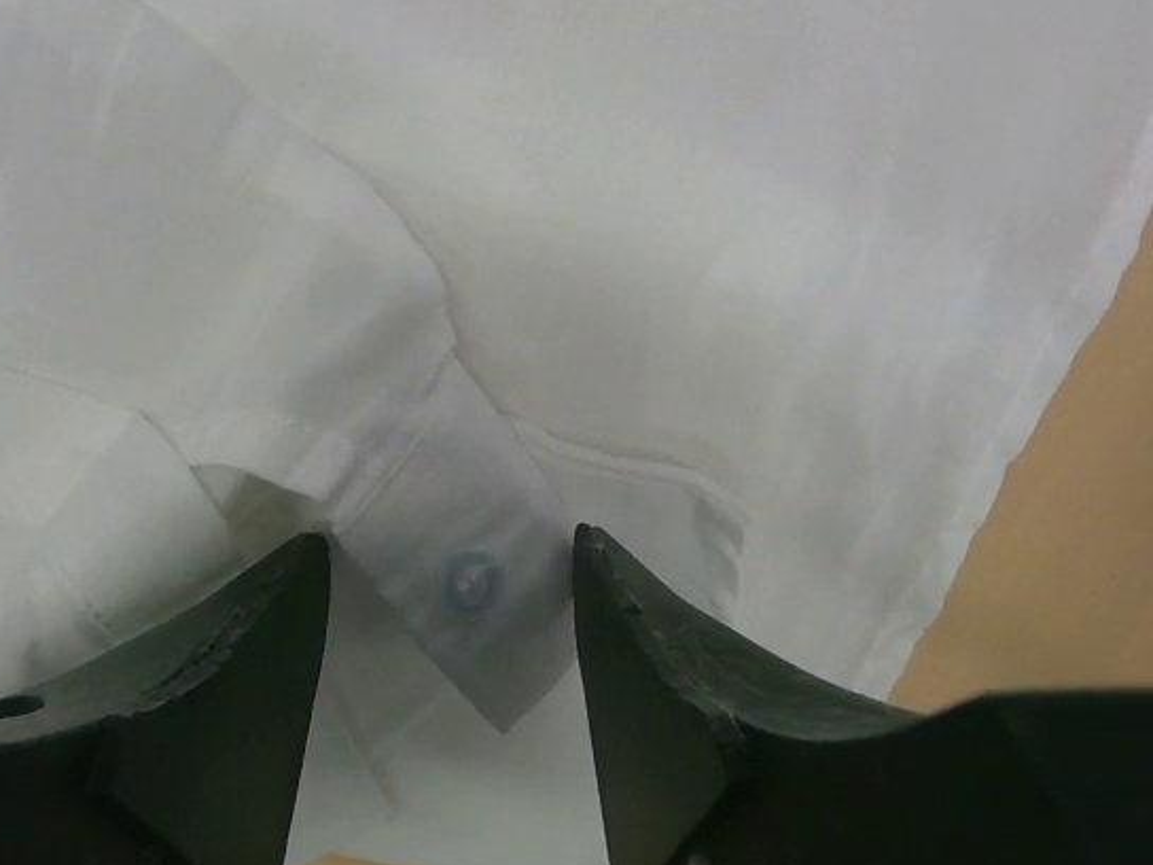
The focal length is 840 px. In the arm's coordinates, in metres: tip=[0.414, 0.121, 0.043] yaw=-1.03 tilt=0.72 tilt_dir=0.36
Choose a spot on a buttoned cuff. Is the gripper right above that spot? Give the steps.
Buttoned cuff: pixel (414, 509)
Spot straight below the gripper: (445, 538)
Error right in the picture: about -0.006 m
Error up in the picture: about 0.006 m
Picture right, in the arm's axes = (cos(yaw), sin(yaw)) = (cos(-1.03), sin(-1.03)) = (0.515, -0.857)
Picture up, in the arm's axes = (-sin(yaw), cos(yaw)) = (0.857, 0.515)
Move = error right * picture right + error up * picture up = -0.006 * (0.515, -0.857) + 0.006 * (0.857, 0.515) = (0.002, 0.008) m
New position = tip + move = (0.414, 0.121) + (0.002, 0.008) = (0.416, 0.129) m
Distance to move = sqrt(0.002^2 + 0.008^2) = 0.008 m
Lined up (within 0.02 m)? 0.008 < 0.02, so yes
